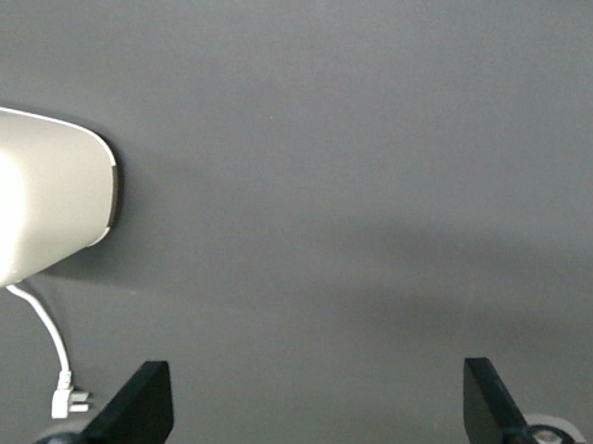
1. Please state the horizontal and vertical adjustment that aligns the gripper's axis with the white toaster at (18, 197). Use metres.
0.255 metres to the left, 0.046 metres up
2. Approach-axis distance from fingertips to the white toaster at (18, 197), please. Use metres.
Approx. 0.237 metres
